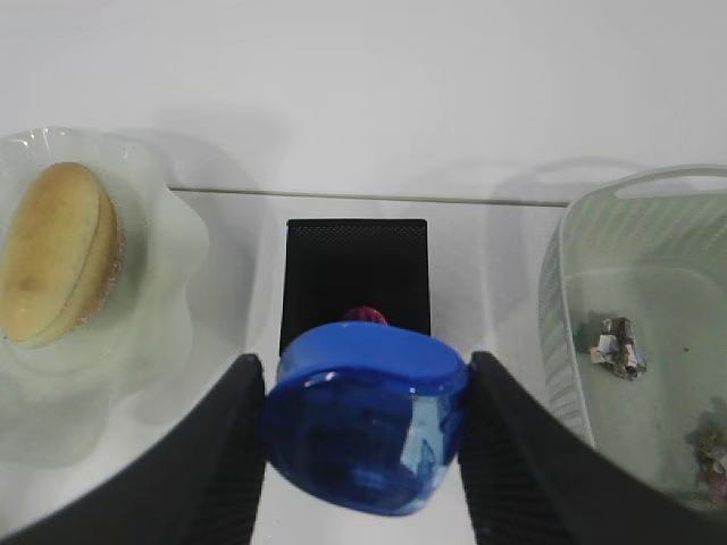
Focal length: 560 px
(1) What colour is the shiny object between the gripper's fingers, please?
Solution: The shiny object between the gripper's fingers is blue.
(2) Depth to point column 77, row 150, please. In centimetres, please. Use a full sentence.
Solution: The camera is separated from point column 77, row 150 by 38.1 centimeters.
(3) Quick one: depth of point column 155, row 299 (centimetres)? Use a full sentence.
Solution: Along the camera's viewing axis, point column 155, row 299 is 38.4 centimeters out.
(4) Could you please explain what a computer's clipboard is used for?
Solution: A computer's clipboard temporarily holds text, images or files that you copy or cut so that you can paste them elsewhere.
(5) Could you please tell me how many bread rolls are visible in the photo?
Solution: One bread roll.
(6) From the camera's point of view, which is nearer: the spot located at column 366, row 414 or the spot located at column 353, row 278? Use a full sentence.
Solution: Comparing the spot located at column 366, row 414 and the spot located at column 353, row 278, the smaller distance from the camera belongs to the spot located at column 366, row 414.
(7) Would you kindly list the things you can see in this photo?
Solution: I can see a bread roll in a pale wavy-edged dish, a shiny blue object between dark gripper fingers, a black rectangular item with something dark red by it, and a pale green container with small crumpled-looking items inside.
